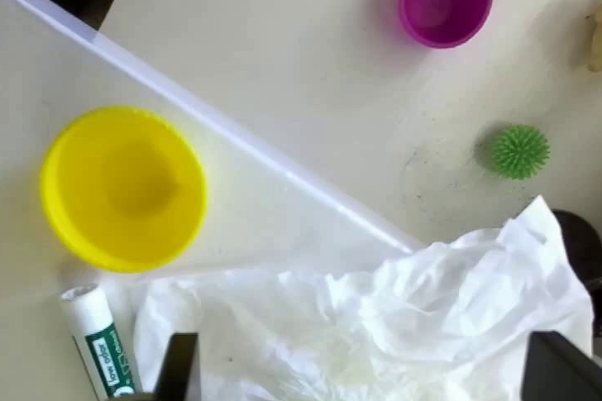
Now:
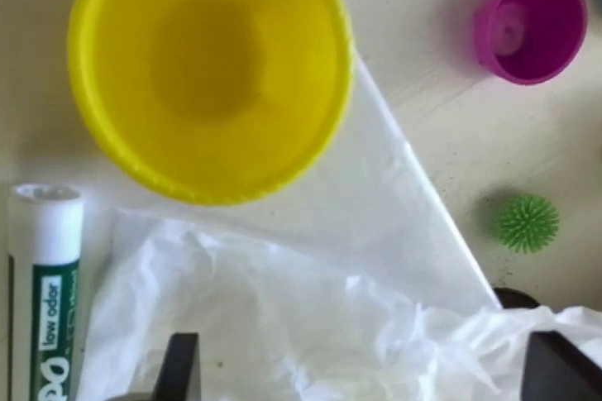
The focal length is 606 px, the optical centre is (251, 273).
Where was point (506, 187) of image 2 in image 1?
[493, 127]
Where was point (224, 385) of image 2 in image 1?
[239, 371]
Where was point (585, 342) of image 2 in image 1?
[483, 257]
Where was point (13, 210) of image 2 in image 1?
[64, 309]
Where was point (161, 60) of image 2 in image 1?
[109, 191]
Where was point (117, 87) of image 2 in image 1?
[84, 221]
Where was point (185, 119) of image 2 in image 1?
[137, 218]
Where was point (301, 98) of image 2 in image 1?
[188, 184]
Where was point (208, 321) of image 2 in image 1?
[210, 333]
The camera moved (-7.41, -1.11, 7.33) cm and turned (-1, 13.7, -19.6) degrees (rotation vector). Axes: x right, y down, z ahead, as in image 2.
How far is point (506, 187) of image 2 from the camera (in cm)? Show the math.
Same point in image 1: (493, 127)
Lens distortion: small
Without the rotation = (493, 127) rotated by (1, -13.7, 19.6) degrees = (373, 187)
Shift in x = 373 - 506 = -133 px
Pixels from centre = 373 - 251 = 122 px
Depth = (focal length × move right - pixels from centre × move ahead) / shift = (606 × (-7.41) - 122 × 7.33) / (-133) = (-4490.46 - 894.26) / (-133) = -5384.72 / (-133) = 40.5 cm
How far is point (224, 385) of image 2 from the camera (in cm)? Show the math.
Same point in image 1: (239, 371)
Lens distortion: small
Without the rotation = (239, 371) rotated by (1, -13.7, 19.6) degrees = (61, 329)
Shift in x = 61 - 224 = -163 px
Pixels from centre = 61 - 251 = -190 px
Depth = (focal length × move right - pixels from centre × move ahead) / shift = (606 × (-7.41) - (-190) × 7.33) / (-163) = (-4490.46 - (-1392.7)) / (-163) = -3097.76 / (-163) = 19.0 cm
